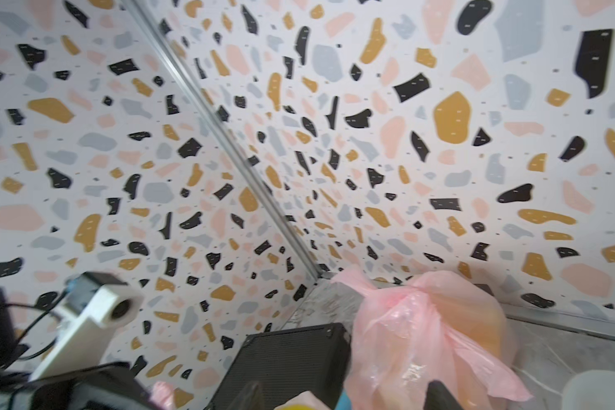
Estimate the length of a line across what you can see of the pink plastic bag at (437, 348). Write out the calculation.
Actual span ≈ 25.0 cm
Edge pixels: (351, 359), (514, 339)
Span in the image = √((514 - 351)² + (359 - 339)²) = 164 px
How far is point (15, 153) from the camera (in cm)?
52.2
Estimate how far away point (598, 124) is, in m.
0.294
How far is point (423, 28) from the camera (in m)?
0.339
